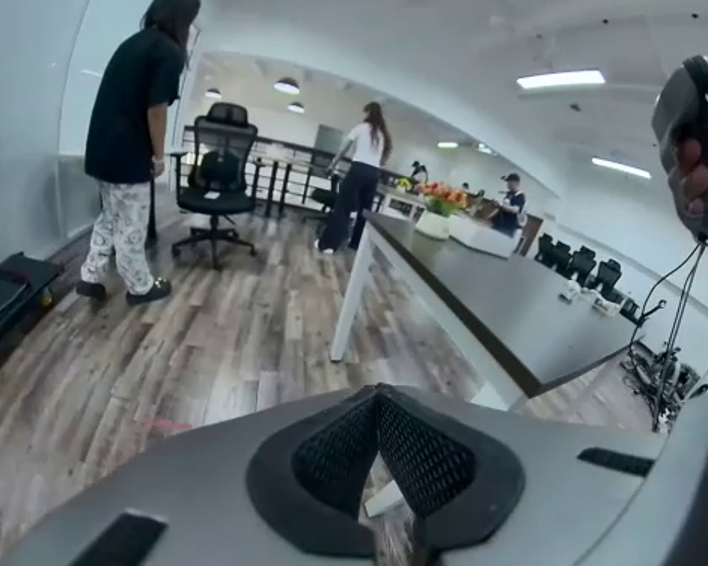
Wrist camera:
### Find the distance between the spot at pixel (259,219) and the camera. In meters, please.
Approx. 2.70 metres.

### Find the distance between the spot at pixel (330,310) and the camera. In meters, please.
Approx. 1.50 metres.

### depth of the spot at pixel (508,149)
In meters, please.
Approx. 3.62 metres.

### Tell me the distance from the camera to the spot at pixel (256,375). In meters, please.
Approx. 0.95 metres.

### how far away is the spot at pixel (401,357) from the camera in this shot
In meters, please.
Approx. 1.28 metres.

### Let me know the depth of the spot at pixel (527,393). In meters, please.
Approx. 0.21 metres.

